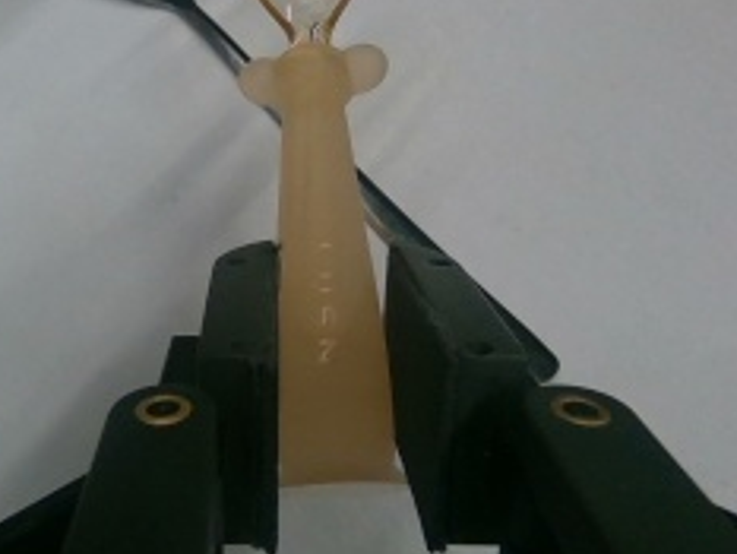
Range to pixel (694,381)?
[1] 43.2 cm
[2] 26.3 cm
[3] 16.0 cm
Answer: [3] 16.0 cm
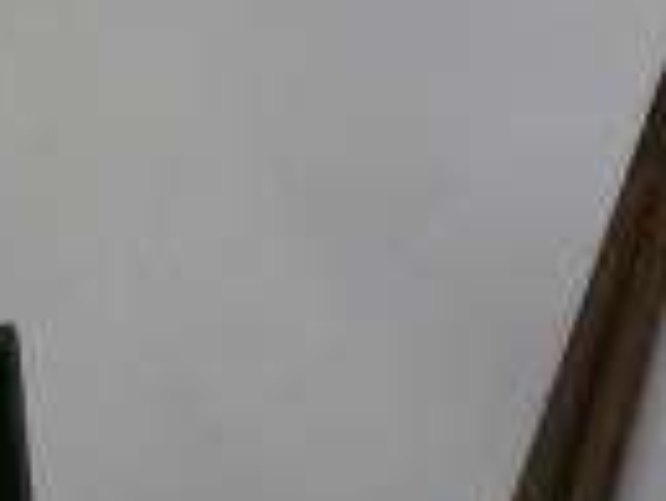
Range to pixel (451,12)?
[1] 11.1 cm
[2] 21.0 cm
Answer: [2] 21.0 cm
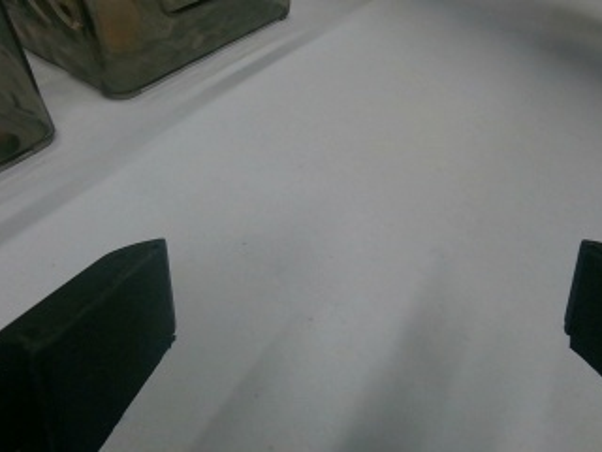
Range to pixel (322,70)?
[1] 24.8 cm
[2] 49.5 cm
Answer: [1] 24.8 cm
